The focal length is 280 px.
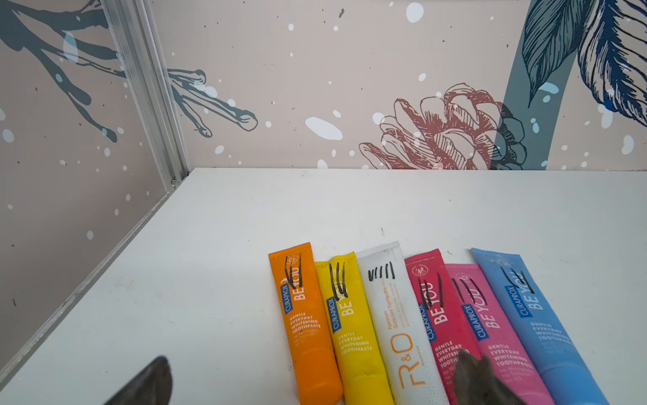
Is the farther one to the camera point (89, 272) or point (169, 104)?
point (169, 104)

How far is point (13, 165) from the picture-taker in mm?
259

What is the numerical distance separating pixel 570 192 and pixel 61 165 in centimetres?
63.4

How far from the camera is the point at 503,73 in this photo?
17.12 inches

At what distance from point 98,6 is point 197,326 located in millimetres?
397

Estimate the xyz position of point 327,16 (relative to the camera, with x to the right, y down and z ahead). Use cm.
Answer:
(0.5, -24.6, 40.7)

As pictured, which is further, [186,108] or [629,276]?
[186,108]

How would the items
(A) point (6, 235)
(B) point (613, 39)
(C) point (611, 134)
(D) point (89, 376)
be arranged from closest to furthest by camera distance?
(D) point (89, 376), (A) point (6, 235), (B) point (613, 39), (C) point (611, 134)

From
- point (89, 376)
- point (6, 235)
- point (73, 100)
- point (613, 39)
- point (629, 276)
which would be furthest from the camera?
point (613, 39)

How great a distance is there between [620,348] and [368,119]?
1.208ft

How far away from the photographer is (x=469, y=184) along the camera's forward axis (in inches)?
16.54

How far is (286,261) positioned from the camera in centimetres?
28.2

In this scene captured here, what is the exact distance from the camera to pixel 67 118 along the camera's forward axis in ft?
1.022

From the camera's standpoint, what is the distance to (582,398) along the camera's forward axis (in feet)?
0.565

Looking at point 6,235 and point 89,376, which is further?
point 6,235

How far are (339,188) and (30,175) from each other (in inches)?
13.76

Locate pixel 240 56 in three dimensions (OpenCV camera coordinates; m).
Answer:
(-0.128, -0.208, 0.432)

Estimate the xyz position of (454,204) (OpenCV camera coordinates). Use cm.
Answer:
(16.9, 0.3, 37.9)

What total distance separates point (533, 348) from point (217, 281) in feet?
0.854

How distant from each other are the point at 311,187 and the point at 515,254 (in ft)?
0.829

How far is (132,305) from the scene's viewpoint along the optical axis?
0.251m

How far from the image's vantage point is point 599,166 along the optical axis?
48.3 cm

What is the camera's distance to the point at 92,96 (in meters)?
0.344
